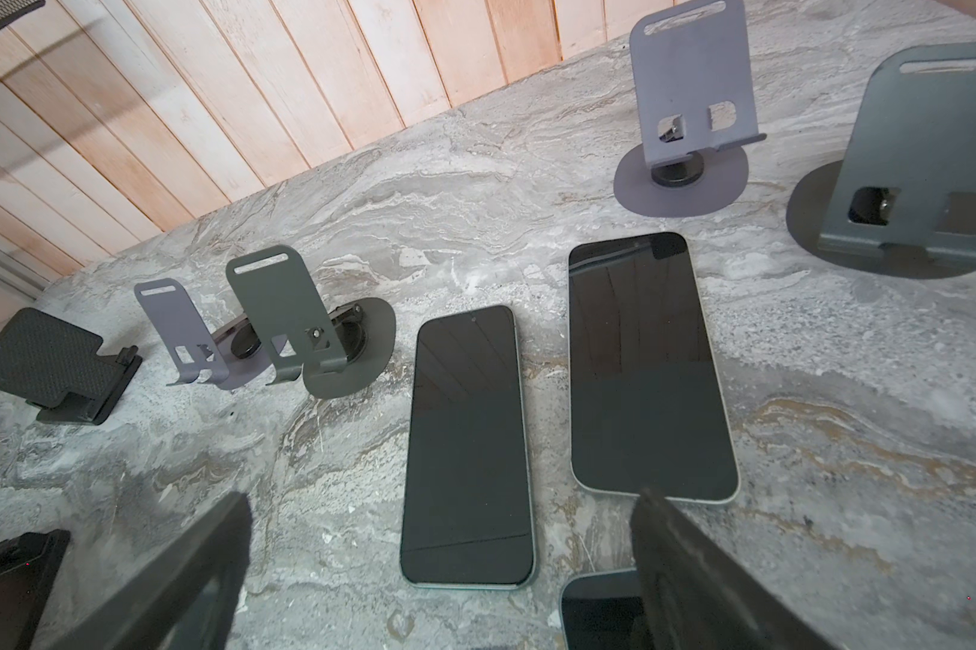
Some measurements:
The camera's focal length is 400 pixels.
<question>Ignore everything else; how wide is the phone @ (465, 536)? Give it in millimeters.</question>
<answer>70 mm</answer>
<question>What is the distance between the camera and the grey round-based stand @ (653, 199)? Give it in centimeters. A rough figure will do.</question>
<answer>29 cm</answer>
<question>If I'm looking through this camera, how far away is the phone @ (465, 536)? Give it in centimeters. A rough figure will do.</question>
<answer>20 cm</answer>
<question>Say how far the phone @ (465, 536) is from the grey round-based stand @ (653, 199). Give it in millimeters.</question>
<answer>240 mm</answer>
